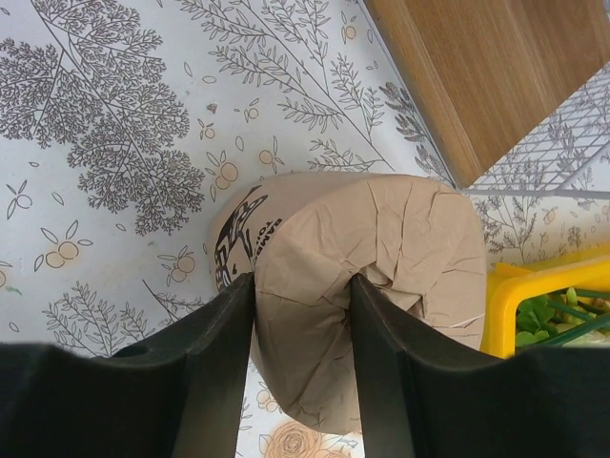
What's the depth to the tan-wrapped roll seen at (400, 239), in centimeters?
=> around 14.1 cm
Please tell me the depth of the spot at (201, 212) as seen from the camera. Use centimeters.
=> around 21.8 cm
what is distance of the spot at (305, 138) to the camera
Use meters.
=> around 0.235 m
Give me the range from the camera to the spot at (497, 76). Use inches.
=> around 10.4 in
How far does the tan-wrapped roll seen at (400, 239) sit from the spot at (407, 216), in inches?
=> around 0.4 in
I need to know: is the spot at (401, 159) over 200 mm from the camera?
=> yes
